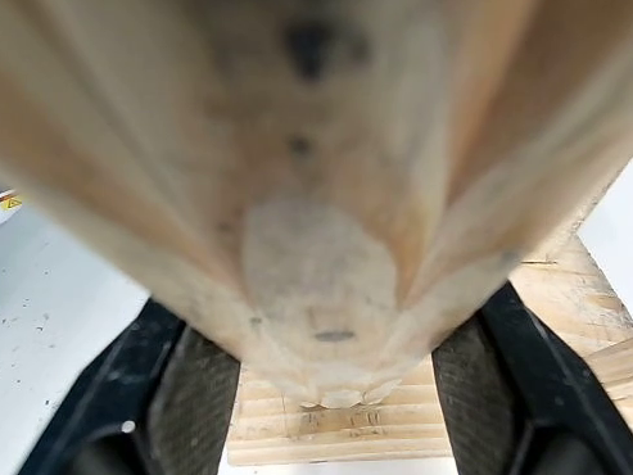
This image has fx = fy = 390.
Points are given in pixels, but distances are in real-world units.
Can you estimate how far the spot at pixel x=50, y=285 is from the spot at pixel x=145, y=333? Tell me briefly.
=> Best guess: 22.8 cm.
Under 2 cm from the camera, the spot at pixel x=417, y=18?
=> No.
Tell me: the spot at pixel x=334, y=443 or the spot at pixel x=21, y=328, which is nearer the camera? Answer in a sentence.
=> That would be the spot at pixel x=334, y=443.
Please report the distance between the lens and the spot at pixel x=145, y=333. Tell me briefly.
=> Roughly 6.2 cm.
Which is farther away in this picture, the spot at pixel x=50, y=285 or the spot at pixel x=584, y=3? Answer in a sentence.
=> The spot at pixel x=50, y=285 lies farther out.
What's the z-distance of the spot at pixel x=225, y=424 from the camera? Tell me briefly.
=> 7.5 cm from the camera.
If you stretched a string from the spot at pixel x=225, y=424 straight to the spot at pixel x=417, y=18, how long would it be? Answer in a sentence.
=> That's roughly 7.4 cm.
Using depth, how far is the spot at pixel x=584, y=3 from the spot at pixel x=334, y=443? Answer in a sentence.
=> It comes to 18.7 cm.
